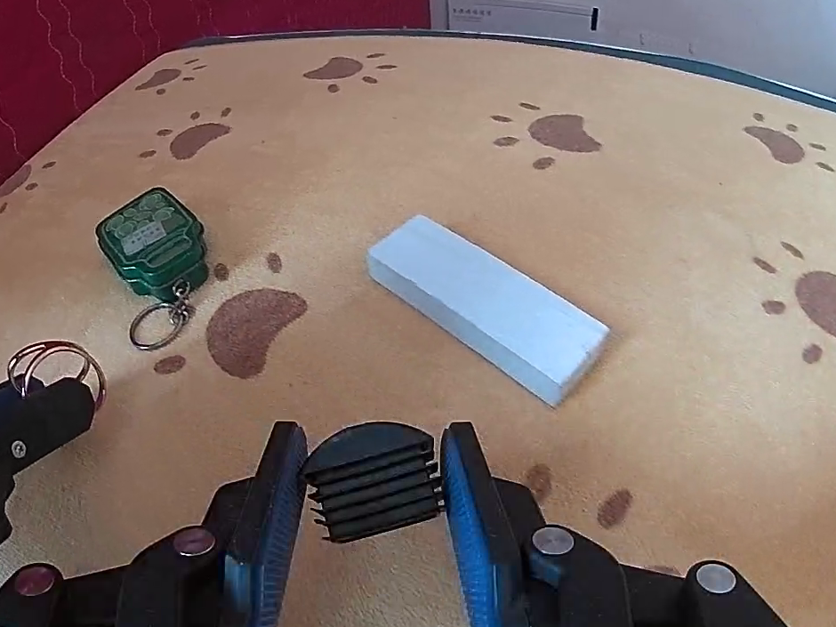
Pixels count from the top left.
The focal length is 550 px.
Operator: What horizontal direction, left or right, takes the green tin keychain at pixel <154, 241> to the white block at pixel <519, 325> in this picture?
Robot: Right
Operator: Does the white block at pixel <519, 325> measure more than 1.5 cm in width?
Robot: Yes
